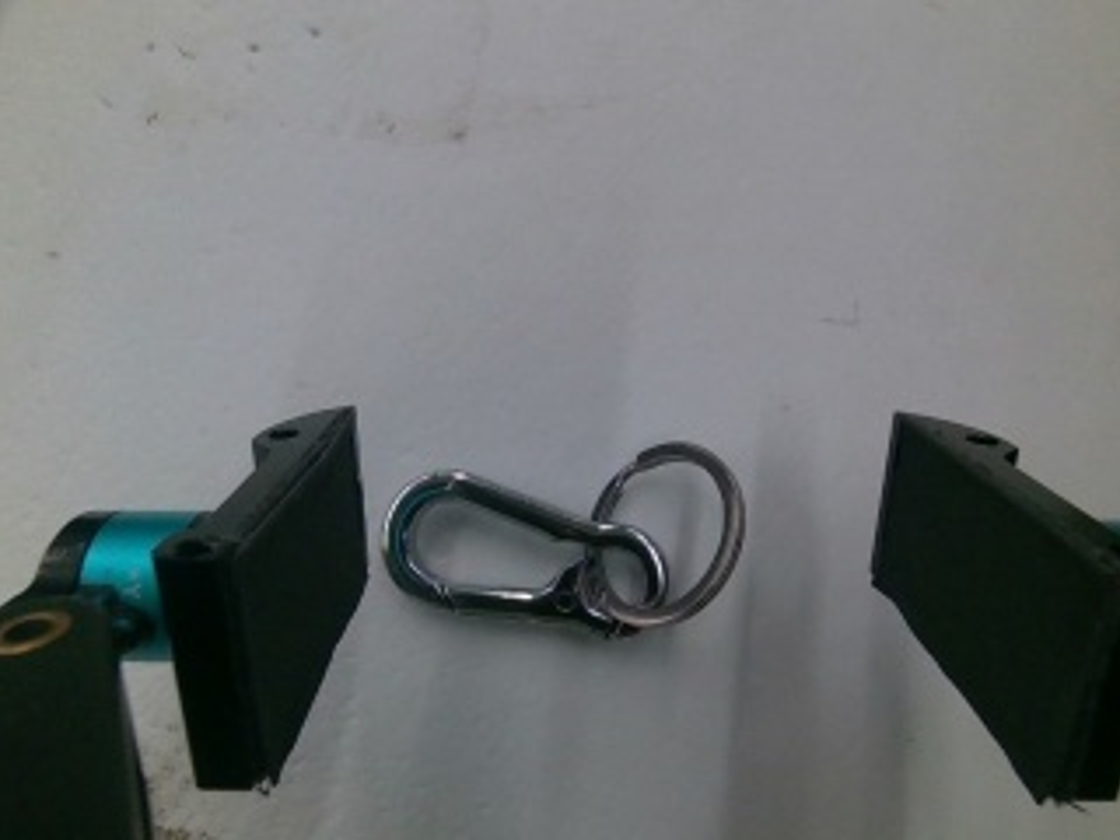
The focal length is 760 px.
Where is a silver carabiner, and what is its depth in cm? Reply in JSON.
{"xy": [554, 603], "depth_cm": 12.5}
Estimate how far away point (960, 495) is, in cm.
8.3
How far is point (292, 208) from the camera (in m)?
0.157
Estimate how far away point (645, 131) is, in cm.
15.6
